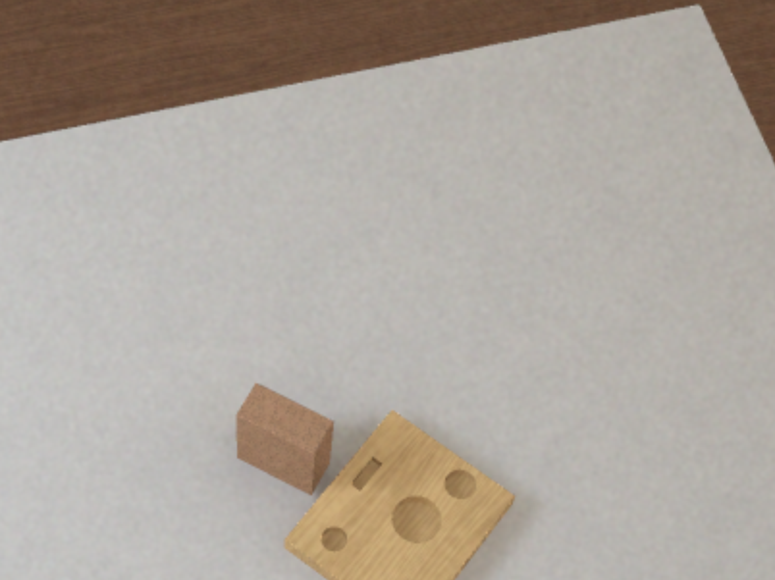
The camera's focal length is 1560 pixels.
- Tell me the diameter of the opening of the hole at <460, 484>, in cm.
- 2.0 centimetres
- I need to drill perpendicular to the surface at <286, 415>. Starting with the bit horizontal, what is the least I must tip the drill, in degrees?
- 90°
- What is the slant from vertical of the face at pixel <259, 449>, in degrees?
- 0°
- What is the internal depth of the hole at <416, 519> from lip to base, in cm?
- 1.1 centimetres
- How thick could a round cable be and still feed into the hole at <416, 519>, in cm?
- 3.1 centimetres
